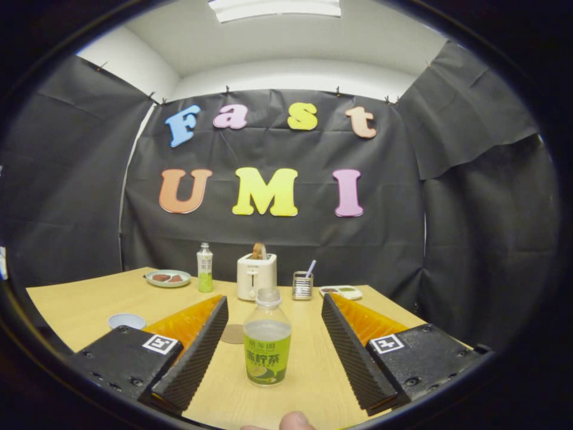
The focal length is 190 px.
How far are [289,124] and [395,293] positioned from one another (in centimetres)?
122.8

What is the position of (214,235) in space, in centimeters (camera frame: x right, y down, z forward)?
(-35.6, 11.3, 90.4)

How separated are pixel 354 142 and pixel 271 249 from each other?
83.0 cm

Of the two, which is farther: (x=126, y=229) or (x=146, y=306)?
(x=126, y=229)

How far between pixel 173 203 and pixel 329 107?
118.3 centimetres

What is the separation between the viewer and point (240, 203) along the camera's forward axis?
947mm

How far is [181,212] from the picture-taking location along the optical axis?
91.3 centimetres

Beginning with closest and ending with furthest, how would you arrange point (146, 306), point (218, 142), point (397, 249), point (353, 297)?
point (146, 306), point (353, 297), point (397, 249), point (218, 142)

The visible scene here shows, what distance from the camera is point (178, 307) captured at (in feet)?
1.419

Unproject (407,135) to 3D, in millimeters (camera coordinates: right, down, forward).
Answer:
(753, -562, 912)

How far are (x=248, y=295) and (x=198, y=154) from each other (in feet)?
2.965

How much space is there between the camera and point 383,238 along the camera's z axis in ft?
2.894

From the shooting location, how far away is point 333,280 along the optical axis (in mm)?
881

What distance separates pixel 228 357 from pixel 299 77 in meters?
1.779

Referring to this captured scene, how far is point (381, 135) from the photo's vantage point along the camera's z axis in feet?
3.147

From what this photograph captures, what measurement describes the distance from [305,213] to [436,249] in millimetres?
706

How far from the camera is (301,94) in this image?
1068 millimetres

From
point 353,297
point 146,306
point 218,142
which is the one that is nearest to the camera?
point 146,306

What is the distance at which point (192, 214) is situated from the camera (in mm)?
914

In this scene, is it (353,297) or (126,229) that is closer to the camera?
(353,297)

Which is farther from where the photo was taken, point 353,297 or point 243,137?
point 243,137

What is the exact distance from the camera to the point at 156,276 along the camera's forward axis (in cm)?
64.4

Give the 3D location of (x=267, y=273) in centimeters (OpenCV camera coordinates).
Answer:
(-6.2, 22.1, 60.3)
